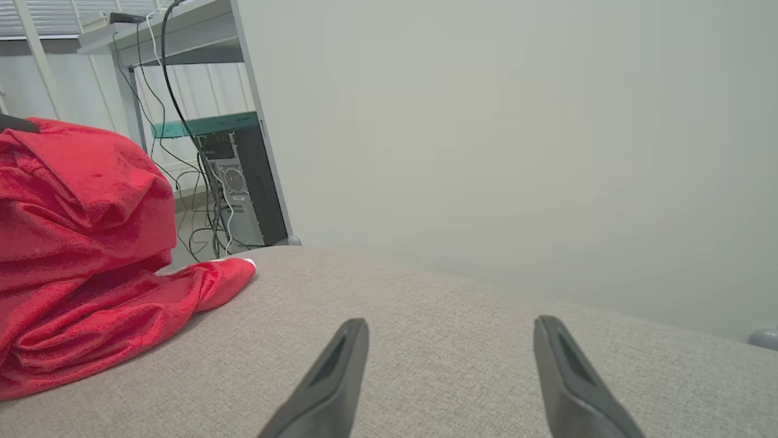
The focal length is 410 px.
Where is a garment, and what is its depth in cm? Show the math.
Position in the image: (45, 241)
Opposite edges: (33, 133), (98, 372)
Apparent size = √((98 − 33)² + (372 − 133)²) = 248 px
True size ≈ 17.0 cm
Depth = focal length × true size / apparent size = 410 × 17.0 / 248 = 28.1 cm
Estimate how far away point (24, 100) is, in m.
1.461
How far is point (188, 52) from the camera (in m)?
1.011
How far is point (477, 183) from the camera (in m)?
0.649
